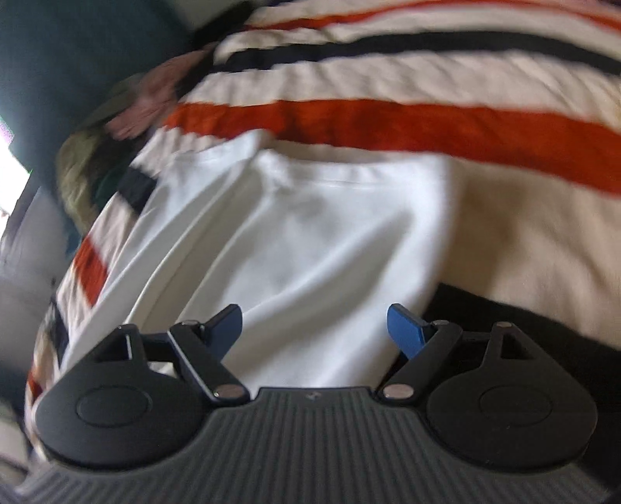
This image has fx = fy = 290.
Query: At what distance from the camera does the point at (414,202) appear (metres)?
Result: 0.197 metres
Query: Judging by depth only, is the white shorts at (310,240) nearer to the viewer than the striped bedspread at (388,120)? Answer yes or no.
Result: Yes
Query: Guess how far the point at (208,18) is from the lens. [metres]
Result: 1.339 metres
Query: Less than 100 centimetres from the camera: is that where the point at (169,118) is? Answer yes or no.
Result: Yes
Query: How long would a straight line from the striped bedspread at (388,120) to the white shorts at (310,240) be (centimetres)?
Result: 16.1 centimetres
